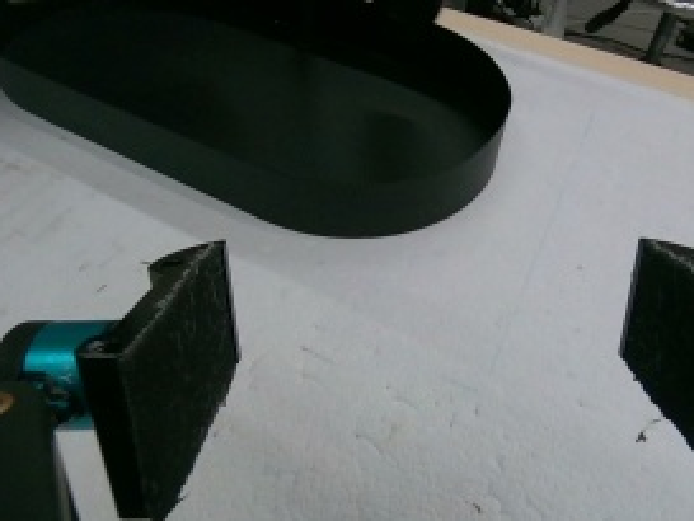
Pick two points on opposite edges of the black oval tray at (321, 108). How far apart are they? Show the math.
Physical size ≈ 22.7 cm
Edges: (44, 118), (504, 118)
Apparent size = 504 − 44 = 460 px
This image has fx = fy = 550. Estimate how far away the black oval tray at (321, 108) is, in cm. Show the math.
Distance from the camera = focal length × physical size ÷ apparent size = 550 × 22.7 ÷ 460 = 27.1 cm
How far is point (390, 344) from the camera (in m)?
0.204
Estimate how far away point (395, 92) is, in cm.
31.0
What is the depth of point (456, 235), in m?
0.242
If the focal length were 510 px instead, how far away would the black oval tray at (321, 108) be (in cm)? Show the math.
Distance from the camera = focal length × physical size ÷ apparent size = 510 × 22.7 ÷ 460 = 25.2 cm
